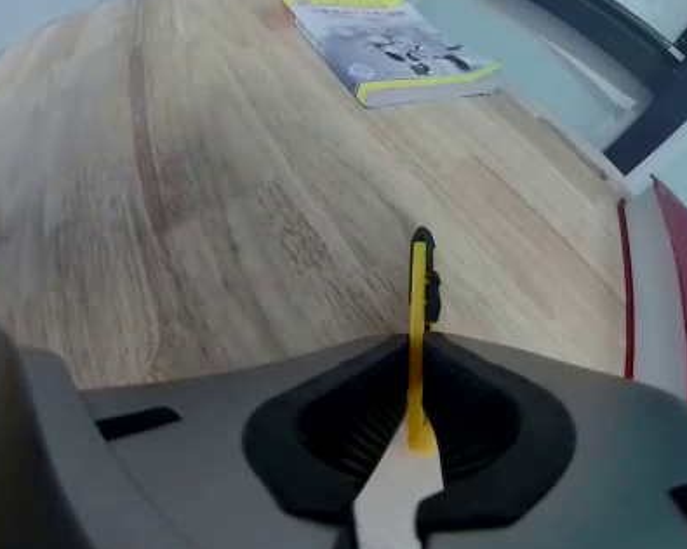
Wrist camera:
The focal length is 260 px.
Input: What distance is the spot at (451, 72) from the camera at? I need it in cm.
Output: 20.4cm
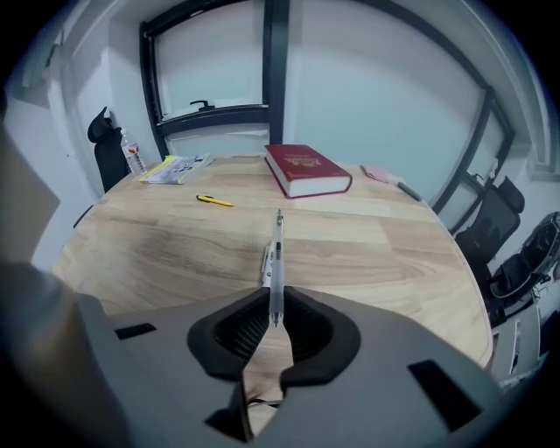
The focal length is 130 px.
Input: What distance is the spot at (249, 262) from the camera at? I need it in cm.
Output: 18.4cm
